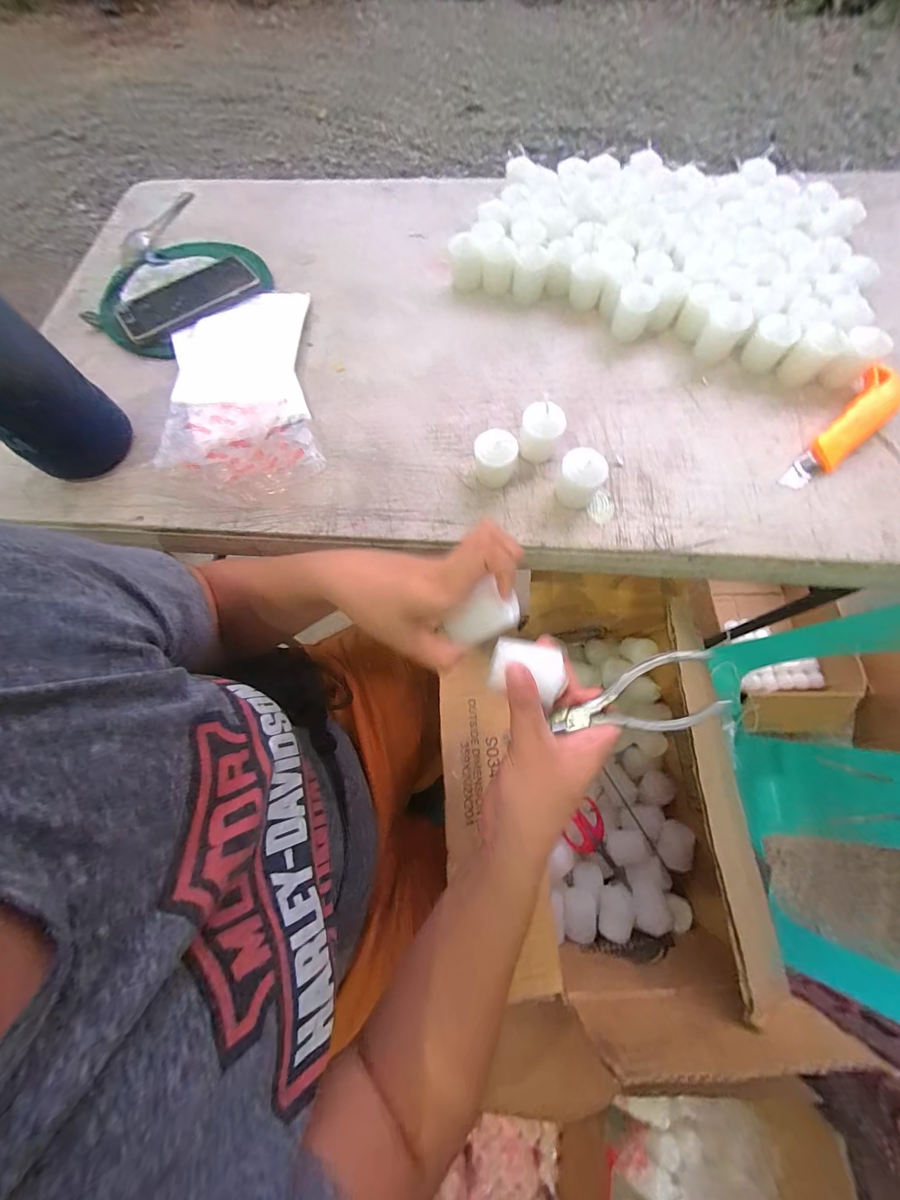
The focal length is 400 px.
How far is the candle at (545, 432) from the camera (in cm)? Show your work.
Endpoints: (543, 400), (543, 463)
Physical size ≈ 5.8 cm
Size in pixels = 463 − 400 = 63 px
Depth = focal length × physical size / size in pixels = 400 × 5.8 / 63 = 36.8 cm
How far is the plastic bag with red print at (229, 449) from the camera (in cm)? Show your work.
Endpoints: (154, 457), (323, 457)
Physical size ≈ 16.6 cm
Size in pixels = 323 − 154 = 169 px
Depth = focal length × physical size / size in pixels = 400 × 16.6 / 169 = 39.3 cm
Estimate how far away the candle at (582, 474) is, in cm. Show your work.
Endpoints: (581, 447), (581, 509)
Physical size ≈ 5.5 cm
Size in pixels = 509 − 447 = 62 px
Depth = focal length × physical size / size in pixels = 400 × 5.5 / 62 = 35.5 cm
